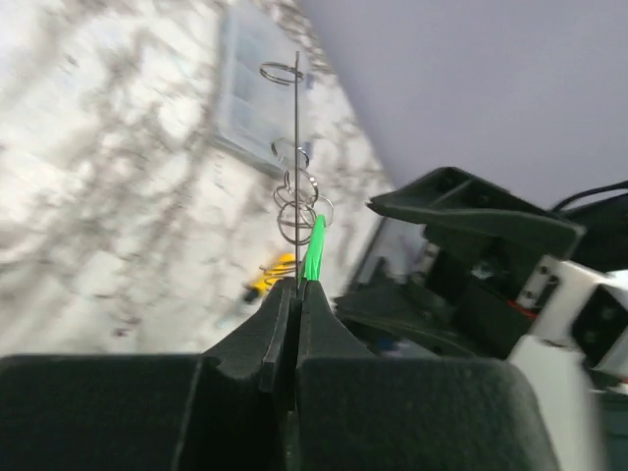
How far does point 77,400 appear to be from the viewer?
0.031 metres

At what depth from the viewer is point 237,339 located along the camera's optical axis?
87 millimetres

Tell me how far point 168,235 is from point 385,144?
0.546 m

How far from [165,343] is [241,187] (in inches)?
8.03

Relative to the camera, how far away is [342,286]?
60.0cm

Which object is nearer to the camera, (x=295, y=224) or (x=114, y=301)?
(x=114, y=301)

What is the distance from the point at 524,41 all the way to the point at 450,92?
0.437ft

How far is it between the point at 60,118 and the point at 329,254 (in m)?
0.376

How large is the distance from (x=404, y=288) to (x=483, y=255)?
0.212 feet

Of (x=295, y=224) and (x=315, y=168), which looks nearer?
(x=295, y=224)

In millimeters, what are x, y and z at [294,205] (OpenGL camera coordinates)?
(-31, 48, -538)

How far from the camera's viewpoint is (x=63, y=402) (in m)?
0.031

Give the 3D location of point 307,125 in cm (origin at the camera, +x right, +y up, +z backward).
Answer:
(-1.5, 18.2, -60.9)

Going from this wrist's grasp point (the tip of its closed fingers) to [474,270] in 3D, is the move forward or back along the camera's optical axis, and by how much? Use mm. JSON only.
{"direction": "forward", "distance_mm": 129}

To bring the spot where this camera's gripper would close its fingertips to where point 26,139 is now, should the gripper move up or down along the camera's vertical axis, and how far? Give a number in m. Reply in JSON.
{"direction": "up", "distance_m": 0.098}

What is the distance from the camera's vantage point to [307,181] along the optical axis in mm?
581

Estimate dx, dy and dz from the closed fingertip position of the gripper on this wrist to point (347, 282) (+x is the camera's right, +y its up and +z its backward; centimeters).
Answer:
(5.5, -4.7, -46.2)

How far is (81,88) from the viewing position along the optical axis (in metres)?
0.341

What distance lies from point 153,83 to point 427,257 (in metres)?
0.328

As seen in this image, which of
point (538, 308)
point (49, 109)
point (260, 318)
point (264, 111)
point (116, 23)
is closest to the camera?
point (260, 318)

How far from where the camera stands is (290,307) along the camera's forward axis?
0.110 meters

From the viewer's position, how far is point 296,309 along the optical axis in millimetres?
109

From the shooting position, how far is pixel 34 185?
29.7 cm

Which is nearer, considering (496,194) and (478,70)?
(496,194)

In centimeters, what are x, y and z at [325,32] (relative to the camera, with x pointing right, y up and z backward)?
(1.5, 38.2, -70.4)

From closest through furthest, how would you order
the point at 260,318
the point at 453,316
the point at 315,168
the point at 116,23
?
the point at 260,318 < the point at 453,316 < the point at 116,23 < the point at 315,168

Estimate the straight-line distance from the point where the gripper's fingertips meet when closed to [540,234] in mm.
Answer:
159
